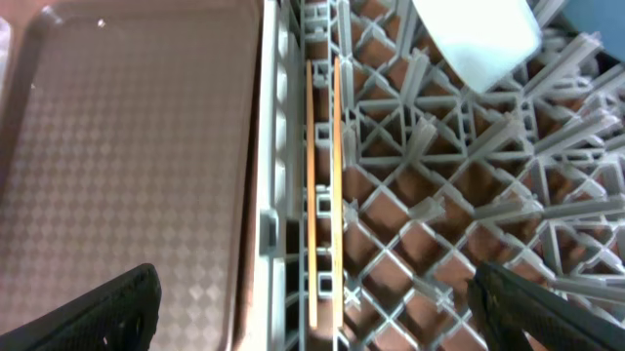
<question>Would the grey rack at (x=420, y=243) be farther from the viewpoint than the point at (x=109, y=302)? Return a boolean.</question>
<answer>true</answer>
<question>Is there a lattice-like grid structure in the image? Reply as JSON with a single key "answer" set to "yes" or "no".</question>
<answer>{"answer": "yes"}</answer>
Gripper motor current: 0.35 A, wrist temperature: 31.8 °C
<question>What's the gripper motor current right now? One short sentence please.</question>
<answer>The gripper motor current is 0.35 A.</answer>
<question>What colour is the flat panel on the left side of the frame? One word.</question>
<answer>Brown</answer>
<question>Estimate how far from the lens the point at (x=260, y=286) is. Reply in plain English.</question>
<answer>I'd say 7.5 inches.</answer>
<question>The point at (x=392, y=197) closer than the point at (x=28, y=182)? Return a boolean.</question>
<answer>true</answer>
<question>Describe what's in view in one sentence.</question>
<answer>Two thin sticks lie lengthwise in a slot of a grey plastic rack, with a flat brown surface to the left, a pale object at the upper right and dark gripper fingers at the bottom corners.</answer>
